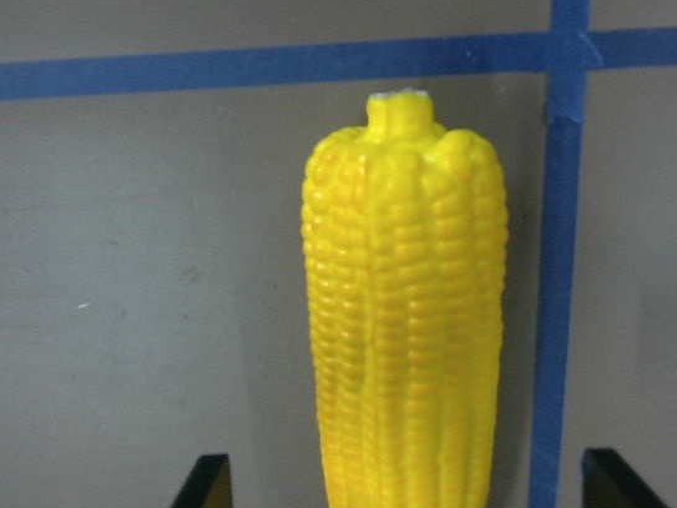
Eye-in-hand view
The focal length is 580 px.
Operator: What is the depth value of the corn located at column 405, row 330, in m?
Robot: 0.128 m.
Operator: Which object has the greater depth, the surface at column 435, row 157 or the surface at column 402, row 41?
Robot: The surface at column 402, row 41.
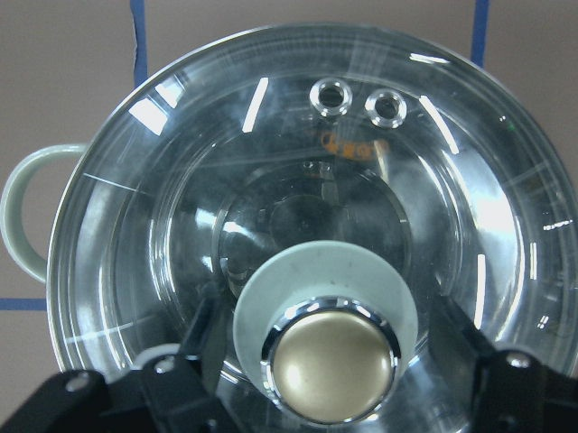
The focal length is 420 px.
Operator: What is the depth value of the knob located at column 330, row 365, in m?
Robot: 0.130 m.
Operator: Which object has the greater depth, the surface at column 431, row 120 or the surface at column 265, row 117?
Robot: The surface at column 431, row 120.
